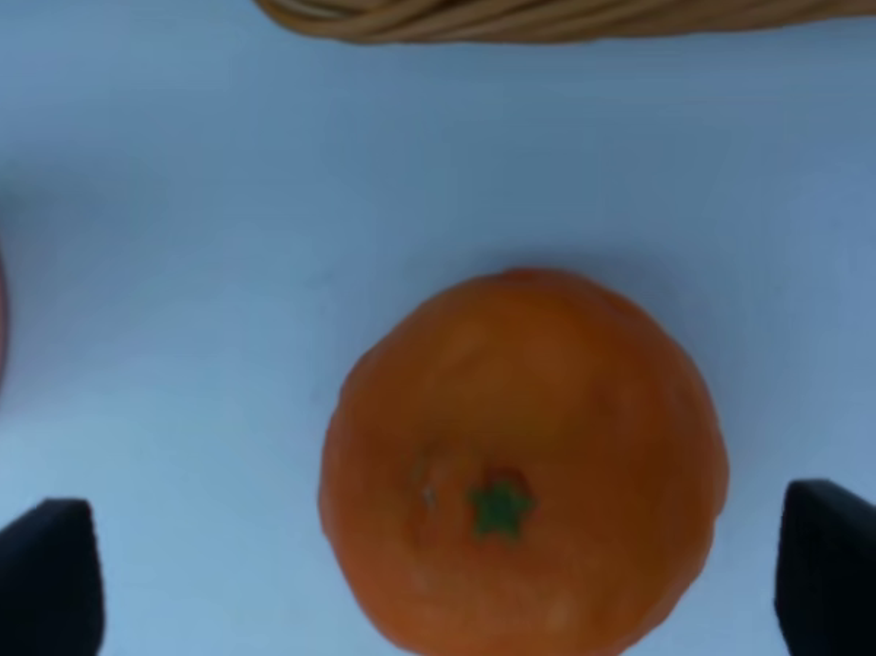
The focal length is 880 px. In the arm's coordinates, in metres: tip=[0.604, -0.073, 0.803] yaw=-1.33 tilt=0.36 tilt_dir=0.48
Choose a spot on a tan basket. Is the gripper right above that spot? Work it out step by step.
Tan basket: pixel (330, 0)
Spot straight below the gripper: (459, 427)
Error right in the image ≈ -0.026 m
Error up in the image ≈ 0.095 m
Image right, in the arm's axes = (cos(yaw), sin(yaw)) = (cos(-1.33), sin(-1.33)) = (0.238, -0.971)
Image up, in the arm's axes = (-sin(yaw), cos(yaw)) = (0.971, 0.238)
Move = error right · image right + error up · image up = -0.026 · (0.238, -0.971) + 0.095 · (0.971, 0.238) = (0.086, 0.048) m
Target = tip + move = (0.604, -0.073) + (0.086, 0.048) = (0.690, -0.025) m
Length of the move = √(0.086² + 0.048²) = 0.098 m
Lined up (within 0.02 m)? 0.098 ≥ 0.02, so no
